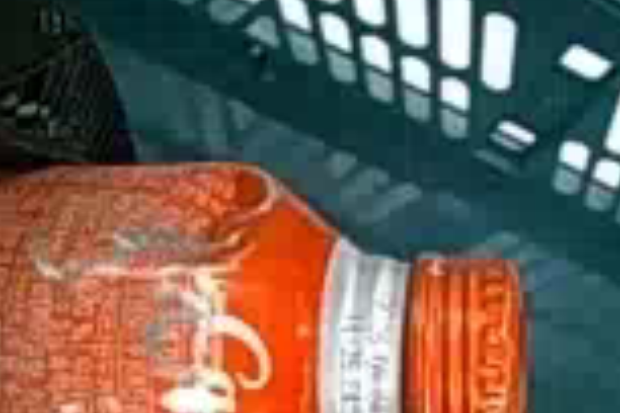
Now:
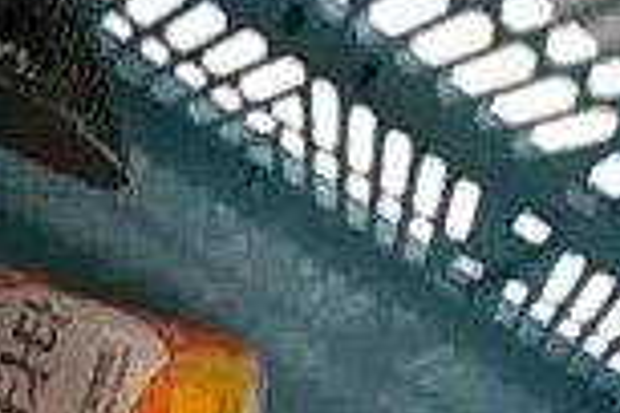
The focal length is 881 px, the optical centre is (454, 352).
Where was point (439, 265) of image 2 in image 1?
[483, 133]
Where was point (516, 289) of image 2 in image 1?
[575, 151]
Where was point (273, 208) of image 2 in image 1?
[289, 96]
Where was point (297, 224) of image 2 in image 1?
[318, 113]
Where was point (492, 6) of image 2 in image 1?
out of view
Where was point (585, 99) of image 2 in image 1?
out of view
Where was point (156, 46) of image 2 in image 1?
out of view
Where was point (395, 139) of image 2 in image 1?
out of view
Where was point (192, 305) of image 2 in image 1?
hidden
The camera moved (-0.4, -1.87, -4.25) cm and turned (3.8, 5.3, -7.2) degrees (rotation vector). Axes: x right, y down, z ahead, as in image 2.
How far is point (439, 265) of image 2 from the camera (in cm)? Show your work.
Match in image 1: (483, 133)
Lens distortion: small
Without the rotation = (483, 133) rotated by (-3.8, -5.3, 7.2) degrees = (425, 194)
Shift in y = 194 − 265 = -71 px
Pixels from centre = 194 − 352 = -158 px
Depth = (focal length × move down − pixels from centre × move ahead) ÷ shift = (881 × (-1.87) − (-158) × (-4.25)) ÷ (-71) = (-1647.47 − 671.5) ÷ (-71) = -2318.97 ÷ (-71) = 32.7 cm
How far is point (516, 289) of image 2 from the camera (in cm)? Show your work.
Match in image 1: (575, 151)
Lens distortion: small
Without the rotation = (575, 151) rotated by (-3.8, -5.3, 7.2) degrees = (512, 224)
Shift in y = 224 − 289 = -65 px
Pixels from centre = 224 − 352 = -128 px
Depth = (focal length × move down − pixels from centre × move ahead) ÷ shift = (881 × (-1.87) − (-128) × (-4.25)) ÷ (-65) = (-1647.47 − 544) ÷ (-65) = -2191.47 ÷ (-65) = 33.7 cm
